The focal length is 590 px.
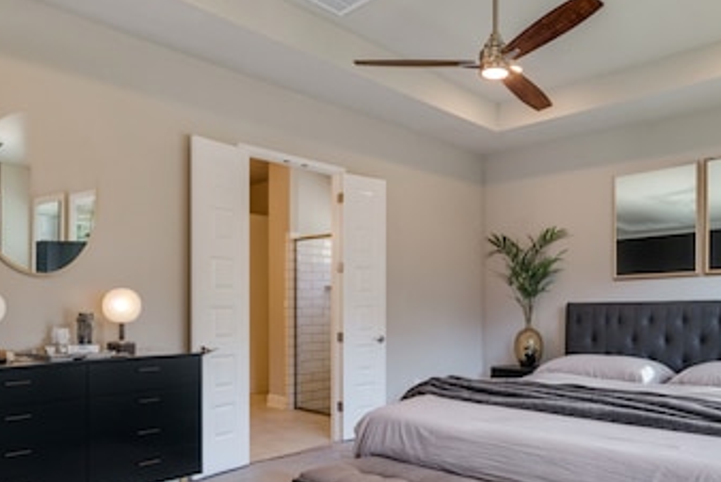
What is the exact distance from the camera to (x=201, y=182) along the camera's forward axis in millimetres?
4541

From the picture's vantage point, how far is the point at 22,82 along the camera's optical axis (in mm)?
3895

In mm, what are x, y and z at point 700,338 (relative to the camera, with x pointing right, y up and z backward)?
(2858, -810, -4536)

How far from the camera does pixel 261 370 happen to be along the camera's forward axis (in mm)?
7888

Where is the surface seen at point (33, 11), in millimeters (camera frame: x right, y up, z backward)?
(-1835, 1290, -3947)

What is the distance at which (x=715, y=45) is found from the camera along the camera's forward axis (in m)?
4.28

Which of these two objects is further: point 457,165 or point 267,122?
point 457,165

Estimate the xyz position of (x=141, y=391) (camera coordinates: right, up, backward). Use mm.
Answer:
(-1245, -901, -3651)

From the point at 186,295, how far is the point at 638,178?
13.2 ft

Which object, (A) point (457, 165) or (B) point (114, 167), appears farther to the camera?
(A) point (457, 165)

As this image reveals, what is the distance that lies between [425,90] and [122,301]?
2910 millimetres

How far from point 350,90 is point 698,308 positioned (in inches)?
135

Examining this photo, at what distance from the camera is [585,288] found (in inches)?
221

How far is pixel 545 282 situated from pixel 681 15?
9.30 ft

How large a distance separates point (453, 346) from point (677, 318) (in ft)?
7.65

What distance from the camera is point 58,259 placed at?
394 cm

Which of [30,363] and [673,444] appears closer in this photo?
[673,444]

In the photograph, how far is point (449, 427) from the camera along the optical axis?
2793mm

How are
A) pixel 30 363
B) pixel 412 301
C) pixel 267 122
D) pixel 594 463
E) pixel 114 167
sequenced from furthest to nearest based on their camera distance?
pixel 412 301
pixel 267 122
pixel 114 167
pixel 30 363
pixel 594 463

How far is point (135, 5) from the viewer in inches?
153

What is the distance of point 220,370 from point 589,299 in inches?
136

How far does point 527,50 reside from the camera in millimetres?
3272

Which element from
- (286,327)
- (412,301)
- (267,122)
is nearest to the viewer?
(267,122)
